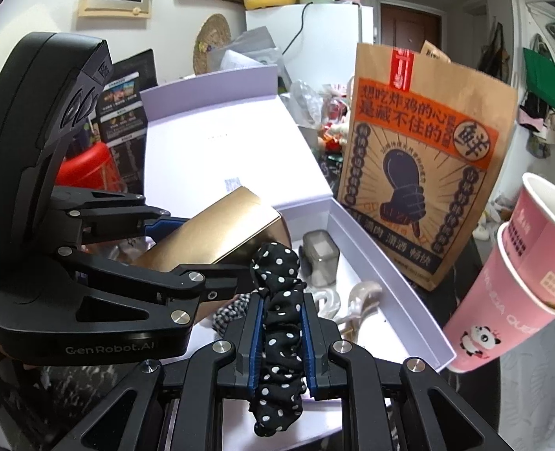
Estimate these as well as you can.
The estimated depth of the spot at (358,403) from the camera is 4.9 cm.
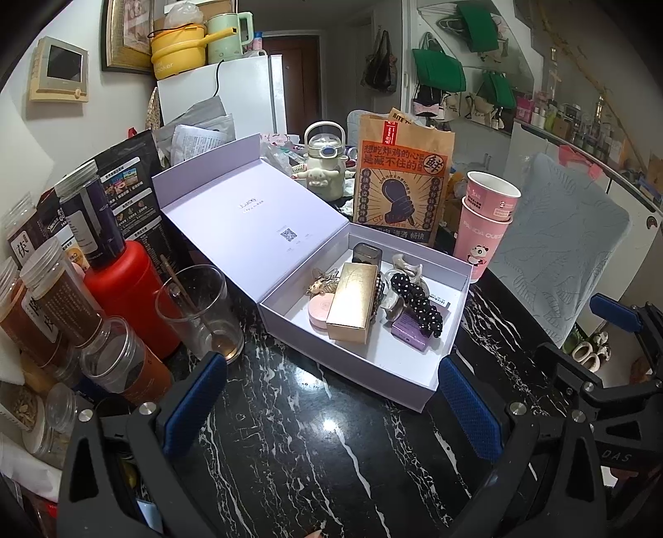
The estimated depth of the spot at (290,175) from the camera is 52.2 cm.
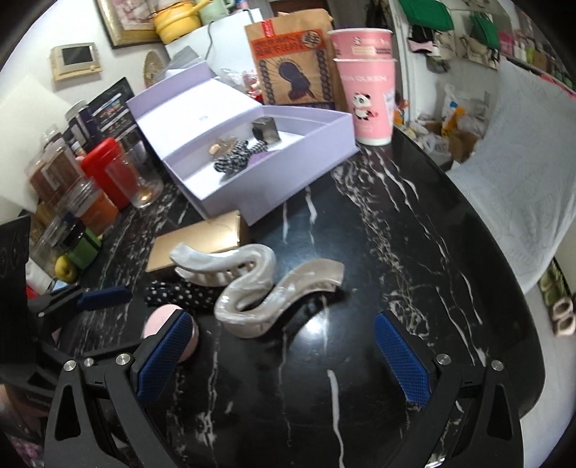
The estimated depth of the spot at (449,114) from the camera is 123.8 cm.
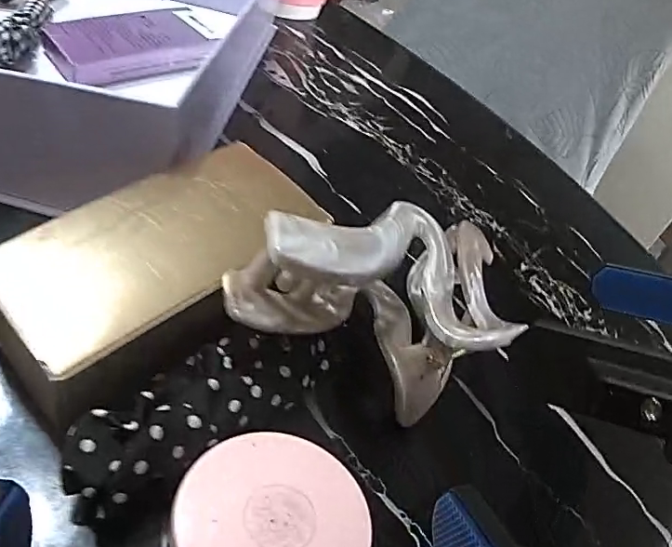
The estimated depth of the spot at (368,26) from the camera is 41.3 cm.
